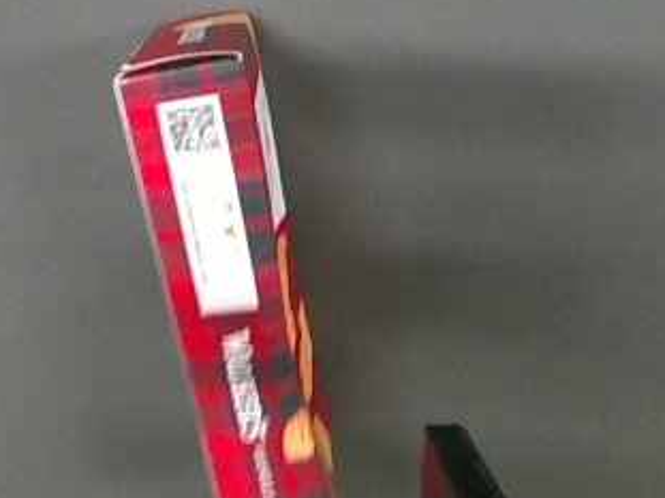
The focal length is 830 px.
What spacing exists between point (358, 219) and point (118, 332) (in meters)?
0.13

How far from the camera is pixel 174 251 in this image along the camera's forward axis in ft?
0.90

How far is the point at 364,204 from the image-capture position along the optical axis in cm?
37.3

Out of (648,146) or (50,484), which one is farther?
(50,484)

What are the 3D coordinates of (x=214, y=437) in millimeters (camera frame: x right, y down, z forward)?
(-44, 68, 307)

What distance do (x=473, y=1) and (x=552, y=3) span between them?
3.2 centimetres

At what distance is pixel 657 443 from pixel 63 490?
298 millimetres

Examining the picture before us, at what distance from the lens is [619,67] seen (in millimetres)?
352

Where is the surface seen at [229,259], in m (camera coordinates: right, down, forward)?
(-0.035, 0.003, 0.276)

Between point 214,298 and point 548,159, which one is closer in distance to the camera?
point 214,298

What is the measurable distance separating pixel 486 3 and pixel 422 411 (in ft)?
0.64

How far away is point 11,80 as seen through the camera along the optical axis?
34.3 cm

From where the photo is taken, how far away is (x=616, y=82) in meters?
0.35

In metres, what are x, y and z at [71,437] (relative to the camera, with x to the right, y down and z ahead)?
(-0.133, 0.096, 0.420)

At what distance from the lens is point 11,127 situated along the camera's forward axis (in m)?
0.35

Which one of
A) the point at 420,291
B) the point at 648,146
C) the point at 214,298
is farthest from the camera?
the point at 420,291

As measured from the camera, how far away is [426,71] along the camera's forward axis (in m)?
0.35

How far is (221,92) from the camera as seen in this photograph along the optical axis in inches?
9.89

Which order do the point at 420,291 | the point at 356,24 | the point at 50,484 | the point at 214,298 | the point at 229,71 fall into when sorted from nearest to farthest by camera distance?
1. the point at 229,71
2. the point at 214,298
3. the point at 356,24
4. the point at 420,291
5. the point at 50,484

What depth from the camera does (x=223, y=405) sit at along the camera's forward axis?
302 mm

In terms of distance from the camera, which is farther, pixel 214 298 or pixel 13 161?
pixel 13 161

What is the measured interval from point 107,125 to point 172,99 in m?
0.11

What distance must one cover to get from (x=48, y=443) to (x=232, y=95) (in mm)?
252
